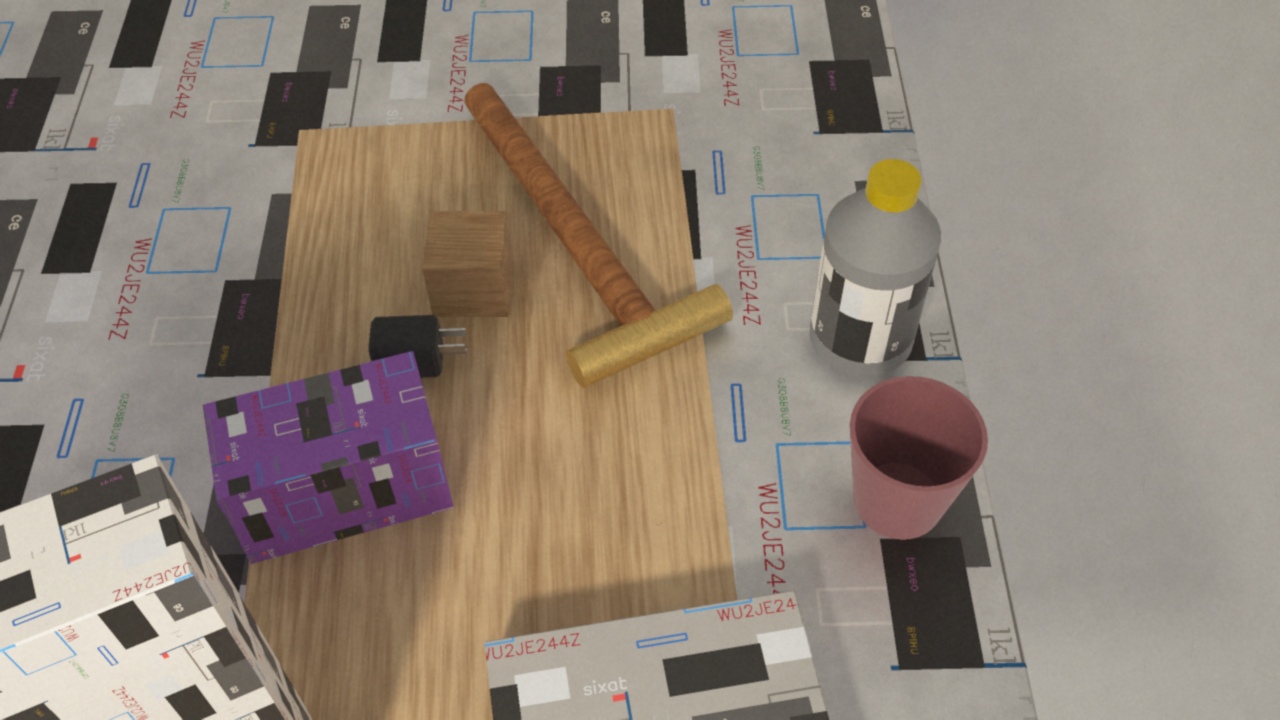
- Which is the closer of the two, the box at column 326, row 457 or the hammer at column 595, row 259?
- The box is nearer the lens.
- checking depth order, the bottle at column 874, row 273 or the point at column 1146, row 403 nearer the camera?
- It's the bottle at column 874, row 273.
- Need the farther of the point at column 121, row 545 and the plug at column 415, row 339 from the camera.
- It would be the plug at column 415, row 339.
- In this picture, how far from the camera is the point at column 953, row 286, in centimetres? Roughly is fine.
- Estimated at 205 cm.
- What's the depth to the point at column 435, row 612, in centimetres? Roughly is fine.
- That's 74 cm.
